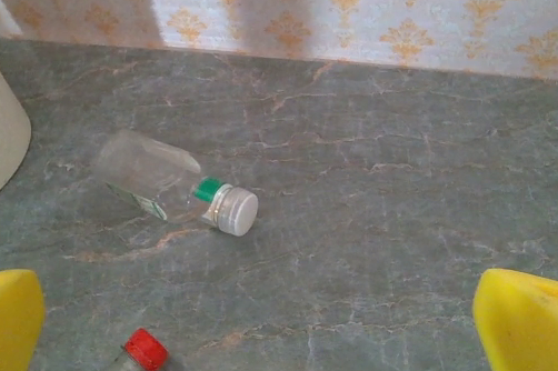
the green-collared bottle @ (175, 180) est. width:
64 mm
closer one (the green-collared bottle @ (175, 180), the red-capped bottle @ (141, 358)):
The red-capped bottle
